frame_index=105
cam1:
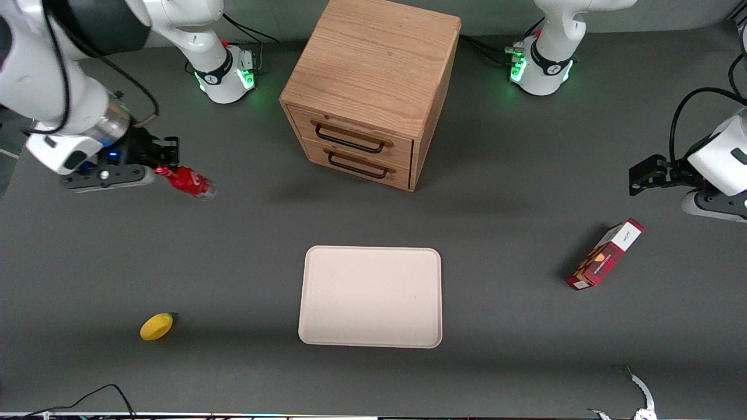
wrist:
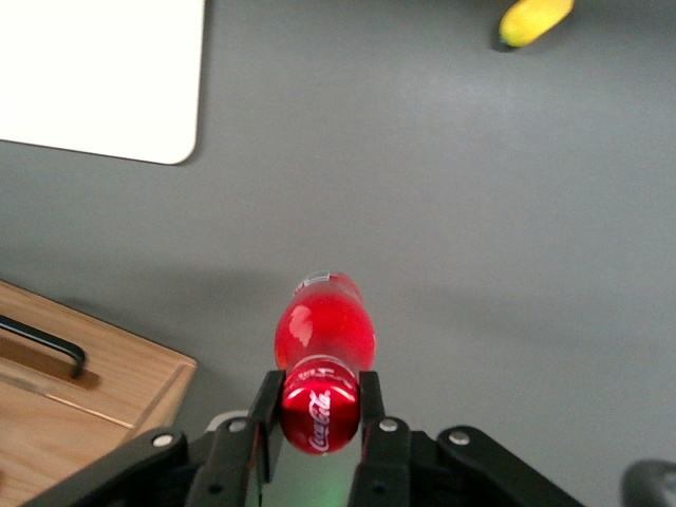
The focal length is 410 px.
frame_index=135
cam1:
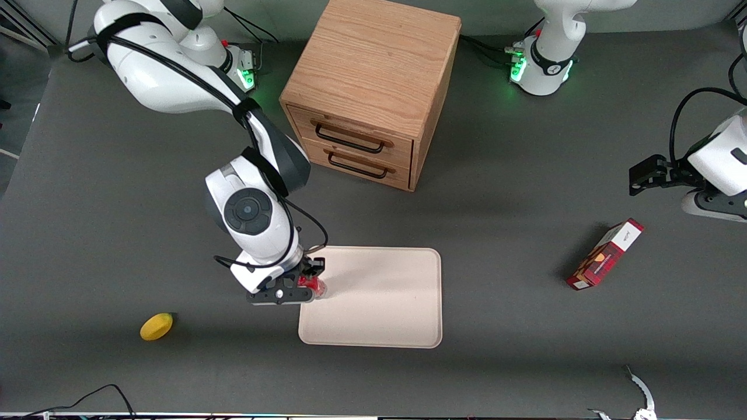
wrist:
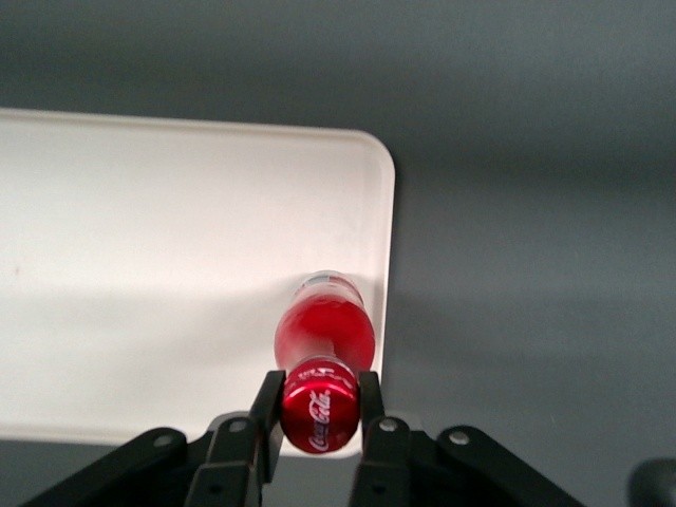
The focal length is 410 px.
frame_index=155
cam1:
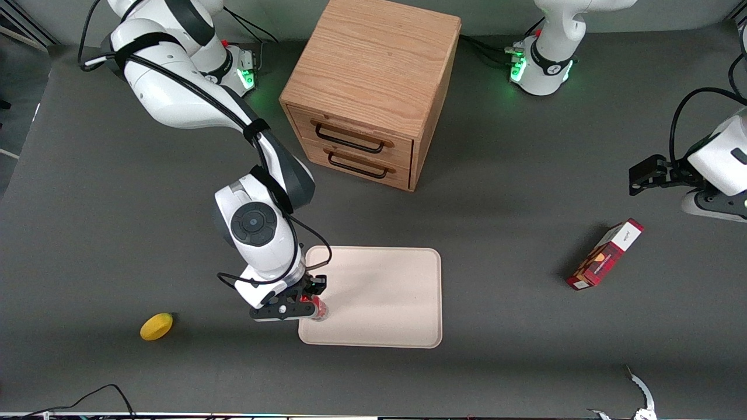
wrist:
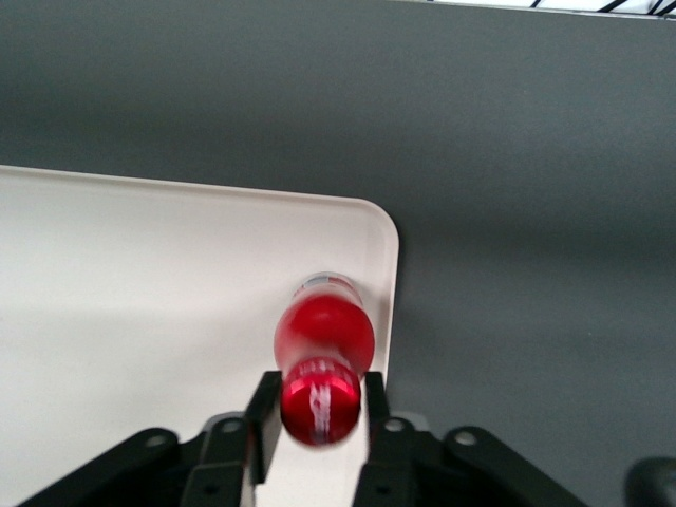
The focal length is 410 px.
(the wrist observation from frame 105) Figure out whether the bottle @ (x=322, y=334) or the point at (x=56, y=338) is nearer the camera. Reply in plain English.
Of the point at (x=56, y=338) and the bottle @ (x=322, y=334), nearest the camera position is the bottle @ (x=322, y=334).
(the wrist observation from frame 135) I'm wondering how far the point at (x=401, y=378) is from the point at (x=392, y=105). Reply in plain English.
The real-world distance between the point at (x=392, y=105) and the point at (x=401, y=378) is approximately 22.9 cm.
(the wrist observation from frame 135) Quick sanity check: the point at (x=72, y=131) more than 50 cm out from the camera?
Nope
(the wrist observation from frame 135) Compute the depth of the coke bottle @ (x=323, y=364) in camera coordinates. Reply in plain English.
The camera sees the coke bottle @ (x=323, y=364) at a depth of 13.2 cm.
